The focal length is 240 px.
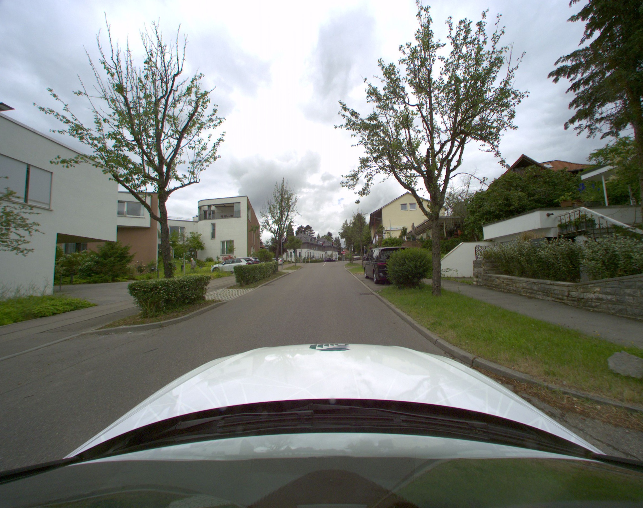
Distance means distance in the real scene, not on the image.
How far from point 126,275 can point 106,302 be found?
14.9 m

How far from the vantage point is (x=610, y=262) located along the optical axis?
6.05 m

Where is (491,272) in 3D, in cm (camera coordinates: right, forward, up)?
(685, 995, -81)

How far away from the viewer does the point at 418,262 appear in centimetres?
867

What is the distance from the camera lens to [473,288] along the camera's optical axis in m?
9.55

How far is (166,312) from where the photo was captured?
21.2ft

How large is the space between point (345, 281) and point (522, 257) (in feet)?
28.1

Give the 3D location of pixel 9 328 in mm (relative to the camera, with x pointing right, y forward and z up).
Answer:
(-8091, 6157, -1917)

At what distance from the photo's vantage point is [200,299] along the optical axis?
8.29 meters

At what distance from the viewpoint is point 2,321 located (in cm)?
659

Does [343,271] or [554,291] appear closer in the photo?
[554,291]

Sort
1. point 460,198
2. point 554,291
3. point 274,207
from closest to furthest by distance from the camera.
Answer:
point 554,291 → point 274,207 → point 460,198

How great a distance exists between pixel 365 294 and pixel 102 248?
24.4 m

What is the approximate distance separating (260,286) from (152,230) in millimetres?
21118

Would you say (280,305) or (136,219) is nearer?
(280,305)

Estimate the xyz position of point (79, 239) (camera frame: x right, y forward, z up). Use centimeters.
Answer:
(-1451, 1415, 73)

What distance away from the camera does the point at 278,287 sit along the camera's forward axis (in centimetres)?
1258

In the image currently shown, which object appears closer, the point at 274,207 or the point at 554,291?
the point at 554,291

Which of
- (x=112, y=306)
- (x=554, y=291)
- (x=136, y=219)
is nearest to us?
(x=554, y=291)

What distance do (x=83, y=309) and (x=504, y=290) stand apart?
14985 mm

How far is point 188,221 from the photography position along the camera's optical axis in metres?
41.4

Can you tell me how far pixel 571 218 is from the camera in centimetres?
1045

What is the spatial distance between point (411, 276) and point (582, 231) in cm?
686
